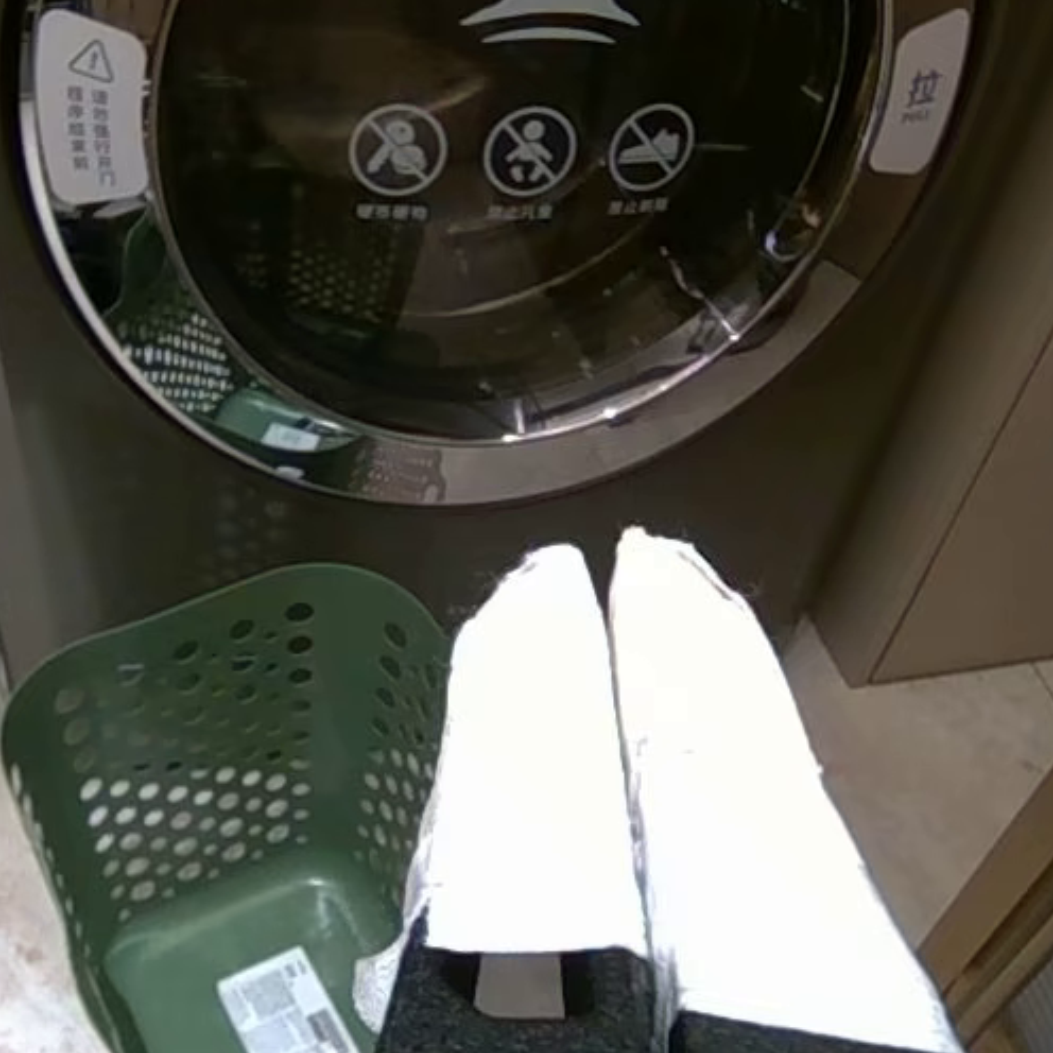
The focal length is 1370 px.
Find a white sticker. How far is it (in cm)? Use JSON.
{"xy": [83, 56], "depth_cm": 64.6}
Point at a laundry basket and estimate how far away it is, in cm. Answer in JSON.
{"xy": [223, 735], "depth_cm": 93.4}
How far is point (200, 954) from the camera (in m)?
1.013
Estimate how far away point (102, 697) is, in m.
0.842
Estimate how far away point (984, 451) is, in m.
0.990
